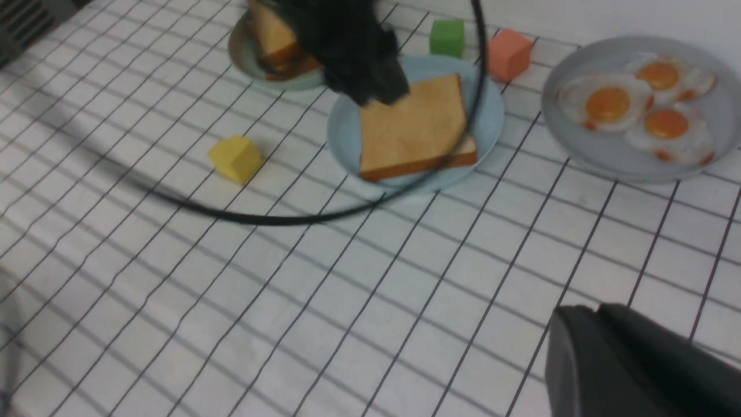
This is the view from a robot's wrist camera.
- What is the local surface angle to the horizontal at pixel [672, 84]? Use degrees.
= 6
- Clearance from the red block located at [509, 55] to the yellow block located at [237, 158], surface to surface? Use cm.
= 26.8
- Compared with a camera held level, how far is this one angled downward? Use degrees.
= 54
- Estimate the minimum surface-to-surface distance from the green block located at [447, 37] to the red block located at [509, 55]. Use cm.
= 3.0
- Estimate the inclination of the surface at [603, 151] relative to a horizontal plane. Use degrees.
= 2
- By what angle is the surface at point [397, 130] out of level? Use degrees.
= 4
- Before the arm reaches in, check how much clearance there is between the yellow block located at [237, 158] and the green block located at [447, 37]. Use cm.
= 22.7
